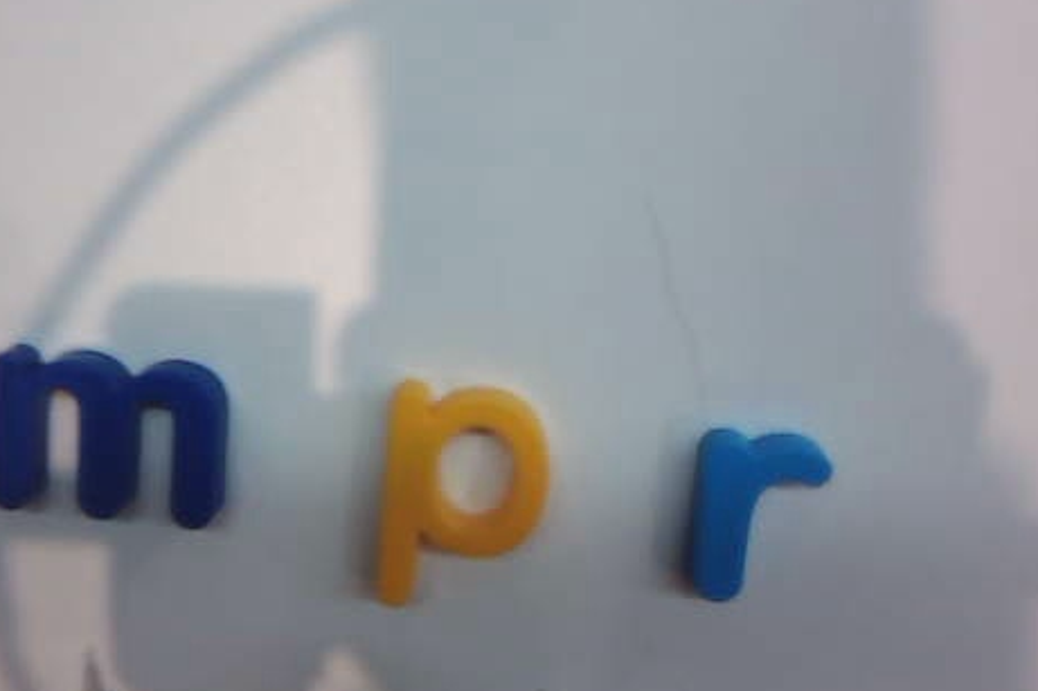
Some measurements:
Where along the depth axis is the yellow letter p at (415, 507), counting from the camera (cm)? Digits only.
14.2
